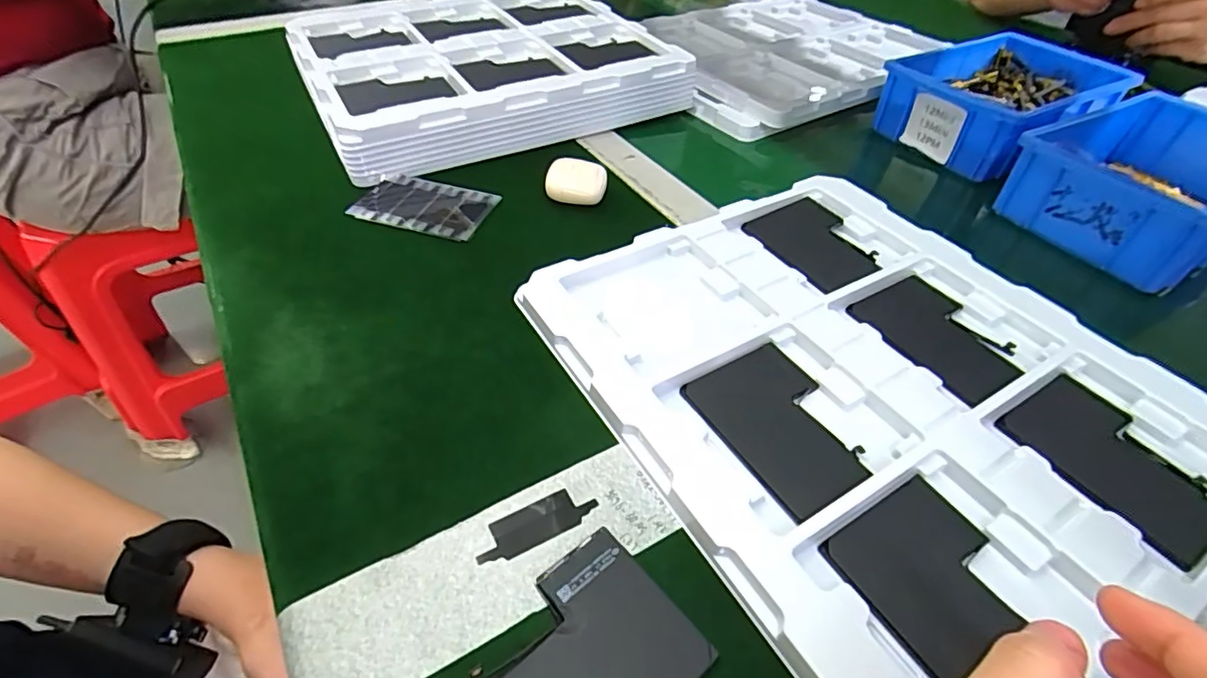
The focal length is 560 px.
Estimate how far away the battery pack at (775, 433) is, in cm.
29.5
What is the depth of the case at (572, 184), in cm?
44.4
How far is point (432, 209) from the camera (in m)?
0.425
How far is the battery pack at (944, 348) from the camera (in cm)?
34.2
